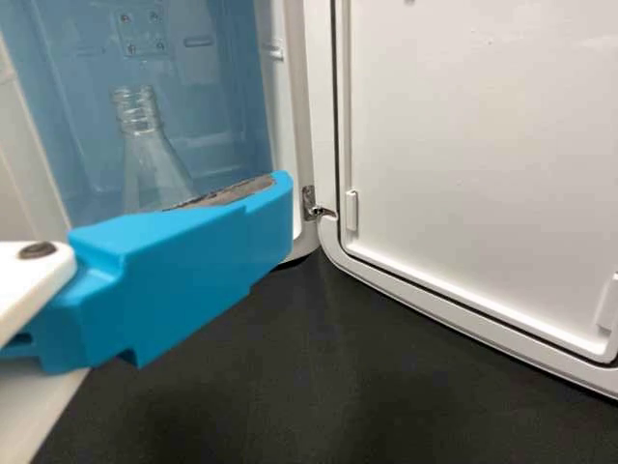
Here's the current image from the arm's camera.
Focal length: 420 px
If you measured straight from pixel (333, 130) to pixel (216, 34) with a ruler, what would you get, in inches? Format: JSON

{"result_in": 9.9}

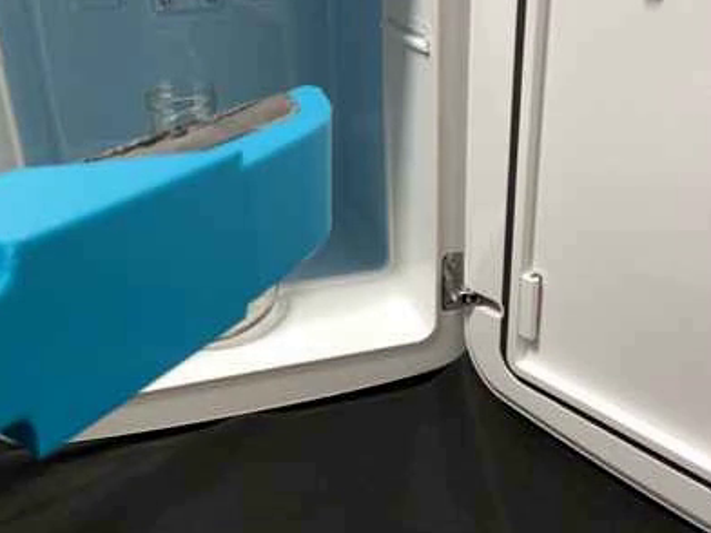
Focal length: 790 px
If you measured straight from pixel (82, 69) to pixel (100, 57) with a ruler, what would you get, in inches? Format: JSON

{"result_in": 0.6}

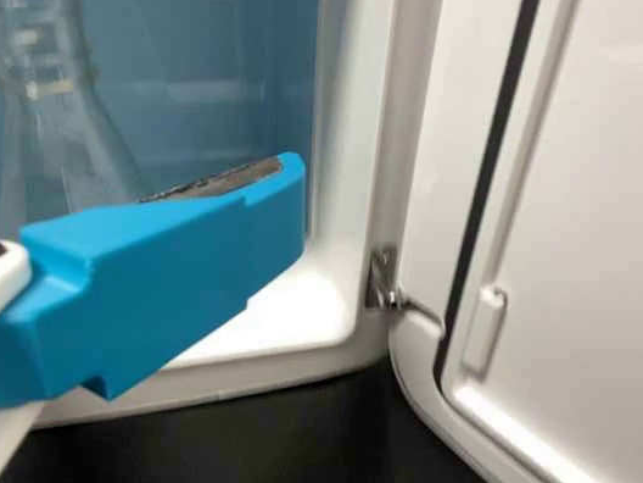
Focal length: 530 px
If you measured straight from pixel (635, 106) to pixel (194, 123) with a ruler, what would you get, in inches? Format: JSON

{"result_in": 12.0}

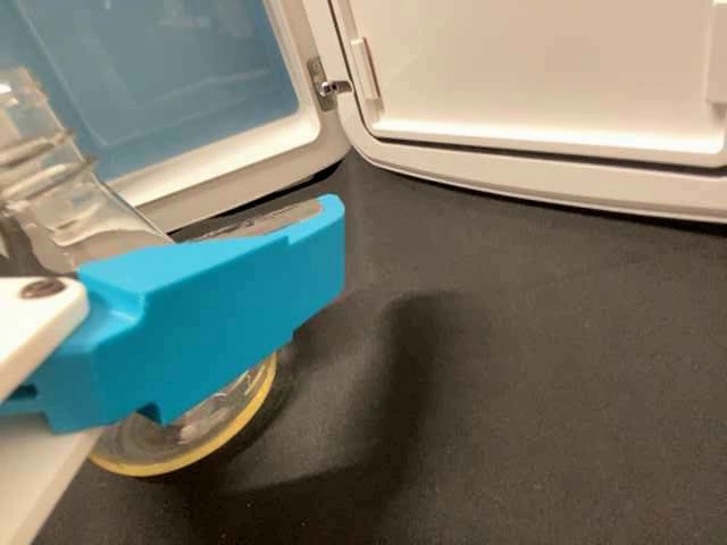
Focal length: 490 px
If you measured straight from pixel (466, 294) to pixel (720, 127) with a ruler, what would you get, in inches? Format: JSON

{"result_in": 4.2}

